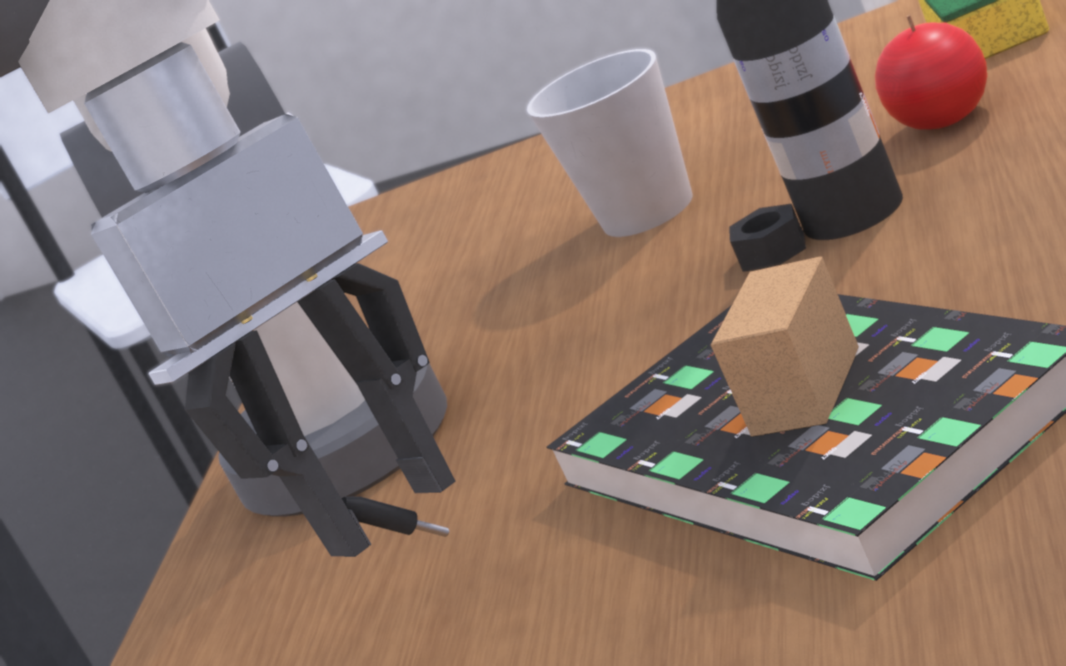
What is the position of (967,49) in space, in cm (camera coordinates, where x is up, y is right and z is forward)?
(16.7, 25.6, 117.7)

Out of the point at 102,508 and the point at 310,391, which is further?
the point at 102,508

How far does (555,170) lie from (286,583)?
492 mm

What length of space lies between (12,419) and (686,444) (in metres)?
3.382

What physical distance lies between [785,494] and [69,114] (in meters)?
2.372

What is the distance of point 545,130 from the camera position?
4.085ft

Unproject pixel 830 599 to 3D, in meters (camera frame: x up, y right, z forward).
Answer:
(-0.109, 0.122, 0.820)

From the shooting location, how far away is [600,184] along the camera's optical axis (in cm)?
124.9

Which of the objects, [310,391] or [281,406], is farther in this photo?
[310,391]

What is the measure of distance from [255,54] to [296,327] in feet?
11.214

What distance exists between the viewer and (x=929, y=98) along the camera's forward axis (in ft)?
3.858

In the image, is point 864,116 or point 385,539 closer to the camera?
point 385,539

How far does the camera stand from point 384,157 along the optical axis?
445.9 centimetres

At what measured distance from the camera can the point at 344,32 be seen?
14.197ft

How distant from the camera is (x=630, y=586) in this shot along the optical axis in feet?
2.938

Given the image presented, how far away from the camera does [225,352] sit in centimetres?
78.7

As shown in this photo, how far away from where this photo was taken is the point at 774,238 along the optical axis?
1.127m
